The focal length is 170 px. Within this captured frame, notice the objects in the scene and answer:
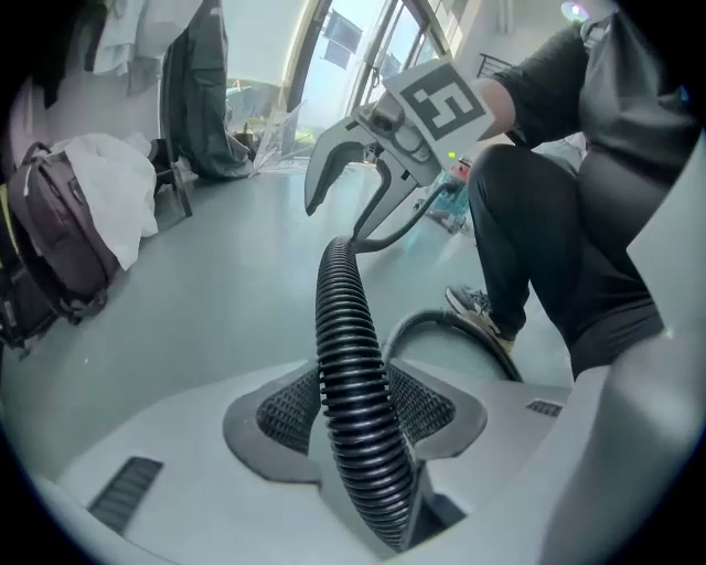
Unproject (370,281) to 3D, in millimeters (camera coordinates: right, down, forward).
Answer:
(46, 6, 464)

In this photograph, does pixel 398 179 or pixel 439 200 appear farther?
pixel 439 200

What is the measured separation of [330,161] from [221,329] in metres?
0.340

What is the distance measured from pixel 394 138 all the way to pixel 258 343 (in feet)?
1.192

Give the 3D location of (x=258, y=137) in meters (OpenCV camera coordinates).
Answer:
(-0.693, -1.040, 0.897)

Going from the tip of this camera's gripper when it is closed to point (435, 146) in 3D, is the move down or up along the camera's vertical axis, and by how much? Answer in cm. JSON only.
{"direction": "up", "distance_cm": 16.4}

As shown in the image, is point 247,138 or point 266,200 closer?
point 266,200

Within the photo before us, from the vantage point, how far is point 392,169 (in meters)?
0.148

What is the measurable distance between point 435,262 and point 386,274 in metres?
0.276

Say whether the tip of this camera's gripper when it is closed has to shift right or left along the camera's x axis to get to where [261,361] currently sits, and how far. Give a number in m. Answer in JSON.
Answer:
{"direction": "left", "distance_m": 0.169}

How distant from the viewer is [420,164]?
0.463 feet

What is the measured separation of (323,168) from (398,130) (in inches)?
3.23

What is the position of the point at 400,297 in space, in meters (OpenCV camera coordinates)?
(0.131, 0.049, 0.453)

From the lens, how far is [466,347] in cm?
38.5

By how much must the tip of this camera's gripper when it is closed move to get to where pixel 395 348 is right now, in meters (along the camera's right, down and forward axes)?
(0.081, 0.092, 0.225)

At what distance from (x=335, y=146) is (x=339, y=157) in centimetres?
1.7

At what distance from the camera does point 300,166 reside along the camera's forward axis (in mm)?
1150

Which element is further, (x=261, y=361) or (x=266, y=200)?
(x=266, y=200)

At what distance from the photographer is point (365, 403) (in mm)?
81

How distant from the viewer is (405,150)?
13.3 cm

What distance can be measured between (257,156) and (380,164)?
1.167m

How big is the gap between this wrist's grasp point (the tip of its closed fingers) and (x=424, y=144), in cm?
19.2

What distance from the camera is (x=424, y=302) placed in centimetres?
46.0

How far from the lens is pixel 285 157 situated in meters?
1.129

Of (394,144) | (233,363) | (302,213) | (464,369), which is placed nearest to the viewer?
(394,144)

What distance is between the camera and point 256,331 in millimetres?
289

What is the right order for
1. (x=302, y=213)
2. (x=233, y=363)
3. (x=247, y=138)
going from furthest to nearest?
1. (x=247, y=138)
2. (x=302, y=213)
3. (x=233, y=363)
